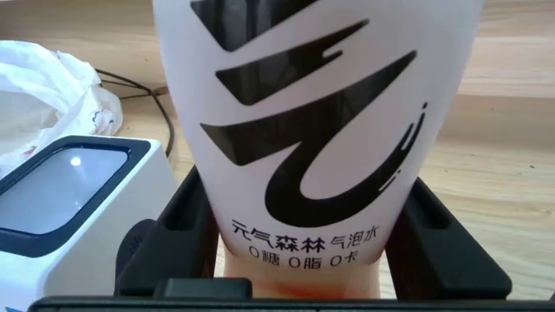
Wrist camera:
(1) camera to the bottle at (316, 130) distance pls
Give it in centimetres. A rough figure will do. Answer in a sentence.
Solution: The distance between the lens and the bottle at (316, 130) is 5 cm.
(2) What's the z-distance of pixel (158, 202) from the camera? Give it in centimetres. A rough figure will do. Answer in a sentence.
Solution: Measured from the camera, pixel (158, 202) is 20 cm away.
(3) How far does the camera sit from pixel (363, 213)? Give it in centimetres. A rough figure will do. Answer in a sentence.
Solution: Pixel (363, 213) sits 7 cm from the camera.
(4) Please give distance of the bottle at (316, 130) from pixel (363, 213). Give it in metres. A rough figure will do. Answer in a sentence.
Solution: The vector from the bottle at (316, 130) to pixel (363, 213) has a length of 0.03 m.
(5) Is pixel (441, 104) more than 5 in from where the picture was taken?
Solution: No
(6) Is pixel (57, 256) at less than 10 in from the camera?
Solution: Yes
